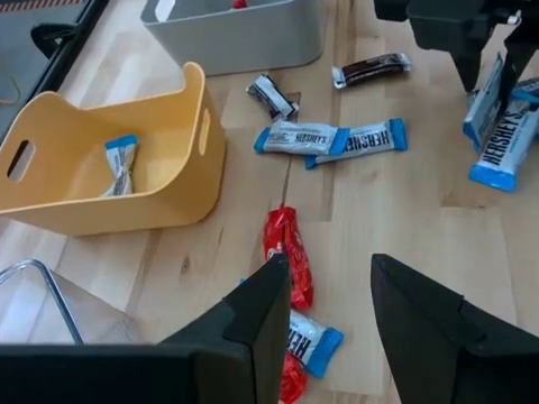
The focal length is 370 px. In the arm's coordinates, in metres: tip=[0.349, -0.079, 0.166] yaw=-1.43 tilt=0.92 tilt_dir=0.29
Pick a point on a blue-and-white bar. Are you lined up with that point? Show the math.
Blue-and-white bar: at (312, 337)
Where the gripper would land if it went straight down: (364, 360)
Offset right in the picture ≈ -0.033 m
Offset up in the picture ≈ 0.014 m
Picture right, in the arm's axes = (cos(yaw), sin(yaw)) = (cos(-1.43), sin(-1.43)) = (0.140, -0.990)
Picture up, in the arm's axes = (-sin(yaw), cos(yaw)) = (0.990, 0.140)
Move = offset right × picture right + offset up × picture up = -0.033 × (0.140, -0.990) + 0.014 × (0.990, 0.140) = (0.009, 0.035) m
Target = tip + move = (0.349, -0.079) + (0.009, 0.035) = (0.358, -0.044) m
Length of the move = √(0.009² + 0.035²) = 0.036 m
Lined up (within 0.02 m)? 0.036 ≥ 0.02, so no
